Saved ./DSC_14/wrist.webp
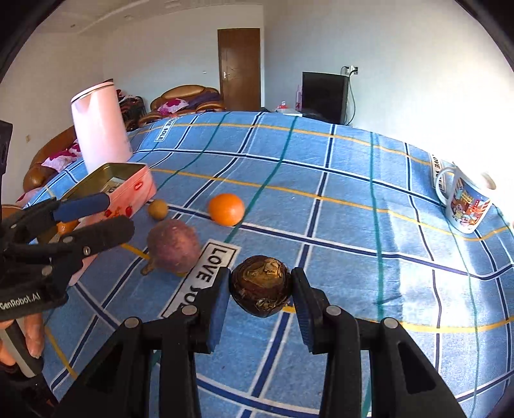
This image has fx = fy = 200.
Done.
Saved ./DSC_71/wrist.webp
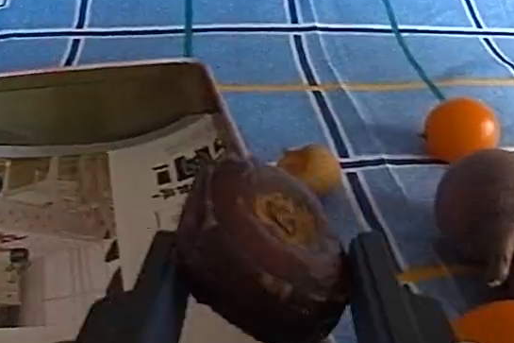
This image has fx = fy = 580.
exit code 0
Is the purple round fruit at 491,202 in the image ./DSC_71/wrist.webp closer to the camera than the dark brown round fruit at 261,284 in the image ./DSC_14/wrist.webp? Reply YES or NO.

NO.

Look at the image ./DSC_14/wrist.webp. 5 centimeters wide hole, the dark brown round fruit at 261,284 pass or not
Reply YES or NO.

YES.

